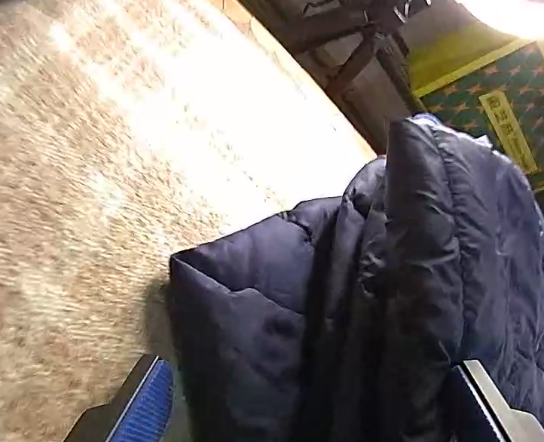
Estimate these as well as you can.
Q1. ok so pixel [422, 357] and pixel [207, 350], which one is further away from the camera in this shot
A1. pixel [207, 350]

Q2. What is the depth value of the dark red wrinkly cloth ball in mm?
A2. I can't tell, because I don't see any dark red wrinkly cloth ball.

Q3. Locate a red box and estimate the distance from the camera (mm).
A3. I don't see any red box in this image.

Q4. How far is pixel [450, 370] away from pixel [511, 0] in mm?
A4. 338 millimetres

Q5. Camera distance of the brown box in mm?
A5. I can't answer that: there isn't a brown box in the photo.

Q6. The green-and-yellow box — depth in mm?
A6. 768 millimetres

